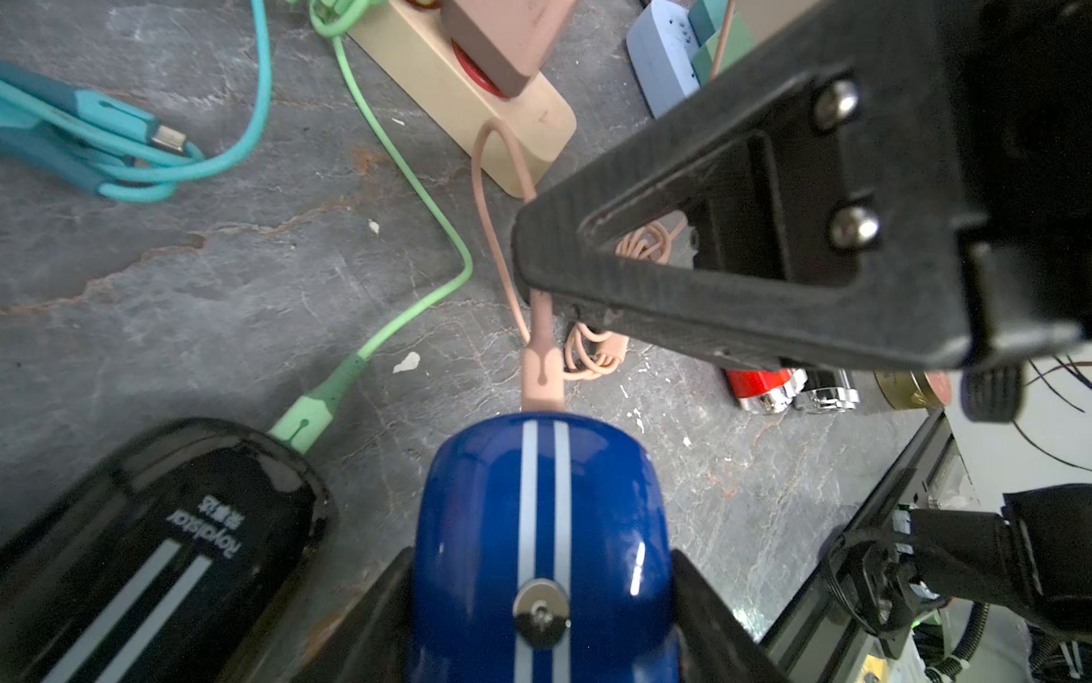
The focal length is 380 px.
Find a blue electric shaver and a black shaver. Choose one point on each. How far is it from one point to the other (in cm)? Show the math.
Blue electric shaver: pixel (542, 519), depth ≈ 7.3 cm
Black shaver: pixel (166, 533), depth ≈ 8.2 cm
Gap in the image plane ≈ 8.1 cm
Depth gap = 8.2 − 7.3 = 0.9 cm
Total distance = √(gap in the image plane² + depth gap²) = √(8.1² + 0.9²) = 8.1 cm
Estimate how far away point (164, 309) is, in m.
0.114
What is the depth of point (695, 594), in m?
0.071
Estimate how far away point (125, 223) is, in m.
0.114
